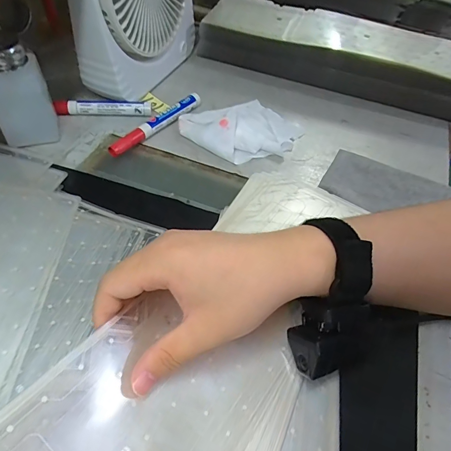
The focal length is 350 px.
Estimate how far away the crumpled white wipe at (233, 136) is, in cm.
42.0
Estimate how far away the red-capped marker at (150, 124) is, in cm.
41.1
